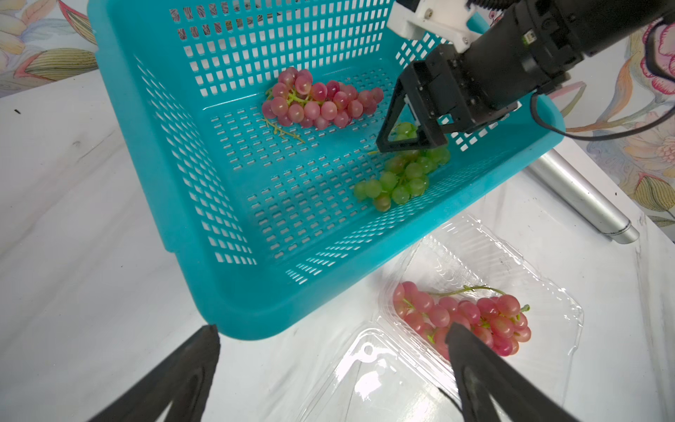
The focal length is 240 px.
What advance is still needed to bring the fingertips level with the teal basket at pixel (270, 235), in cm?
13.6 cm.
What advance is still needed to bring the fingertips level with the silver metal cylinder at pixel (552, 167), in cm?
24.4 cm.
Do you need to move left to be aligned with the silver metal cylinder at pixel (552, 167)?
No.
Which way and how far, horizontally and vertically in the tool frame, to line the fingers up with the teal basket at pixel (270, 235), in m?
Left 0.064 m, down 0.043 m.
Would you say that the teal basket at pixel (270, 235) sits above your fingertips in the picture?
Yes.
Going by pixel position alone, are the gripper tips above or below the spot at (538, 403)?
Above.
